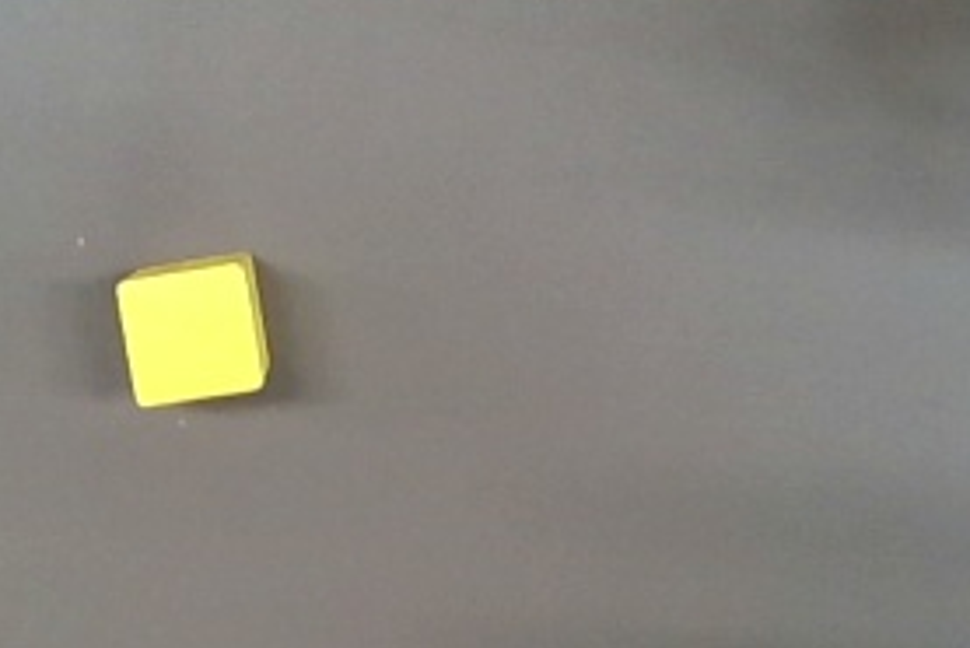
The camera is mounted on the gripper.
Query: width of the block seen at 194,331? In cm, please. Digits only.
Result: 5.6
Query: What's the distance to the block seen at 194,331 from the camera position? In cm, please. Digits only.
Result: 51.2
